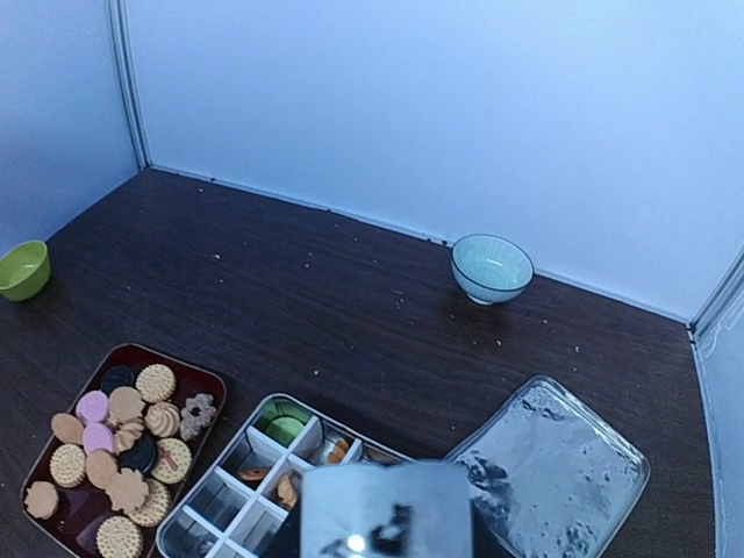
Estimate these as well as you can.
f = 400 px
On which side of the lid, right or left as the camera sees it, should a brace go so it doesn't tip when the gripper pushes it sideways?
Right
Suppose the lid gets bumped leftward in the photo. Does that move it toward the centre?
Yes
